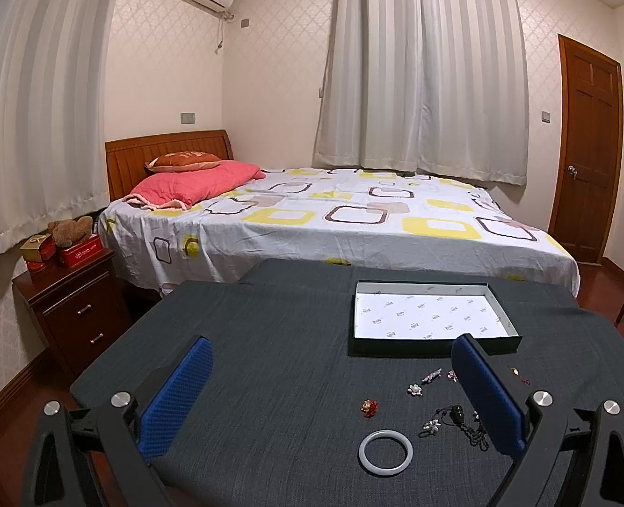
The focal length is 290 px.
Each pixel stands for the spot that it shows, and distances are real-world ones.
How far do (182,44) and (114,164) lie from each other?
111.6 centimetres

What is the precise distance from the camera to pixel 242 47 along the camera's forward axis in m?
2.014

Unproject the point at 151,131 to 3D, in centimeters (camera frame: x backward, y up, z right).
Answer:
(-157.6, 80.7, -107.9)

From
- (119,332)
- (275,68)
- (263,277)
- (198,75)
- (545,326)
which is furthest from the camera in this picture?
(275,68)

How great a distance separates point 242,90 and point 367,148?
1.223 metres

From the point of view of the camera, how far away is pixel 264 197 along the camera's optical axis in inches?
54.30

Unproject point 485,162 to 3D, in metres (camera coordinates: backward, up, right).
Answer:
(-1.790, 0.689, 1.282)

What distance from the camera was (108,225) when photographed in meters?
1.131

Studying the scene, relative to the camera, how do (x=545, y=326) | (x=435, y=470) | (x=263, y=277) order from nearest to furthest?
(x=435, y=470), (x=545, y=326), (x=263, y=277)

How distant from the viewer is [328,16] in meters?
1.752

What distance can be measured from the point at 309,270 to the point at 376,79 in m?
1.700

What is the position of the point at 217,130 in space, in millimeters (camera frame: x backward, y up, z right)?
(-2238, 1059, -830)

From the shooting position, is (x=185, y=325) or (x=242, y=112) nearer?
(x=185, y=325)

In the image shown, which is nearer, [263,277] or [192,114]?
[263,277]

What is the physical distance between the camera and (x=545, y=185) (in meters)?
1.748

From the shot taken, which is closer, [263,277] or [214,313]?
[214,313]

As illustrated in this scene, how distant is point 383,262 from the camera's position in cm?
84.2

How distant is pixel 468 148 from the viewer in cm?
179.3

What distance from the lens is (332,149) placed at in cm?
211.6

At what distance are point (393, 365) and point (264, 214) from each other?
793 millimetres

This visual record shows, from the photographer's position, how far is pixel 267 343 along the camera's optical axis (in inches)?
20.04

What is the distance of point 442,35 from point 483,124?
0.760 metres

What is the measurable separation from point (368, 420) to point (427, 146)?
203.3cm
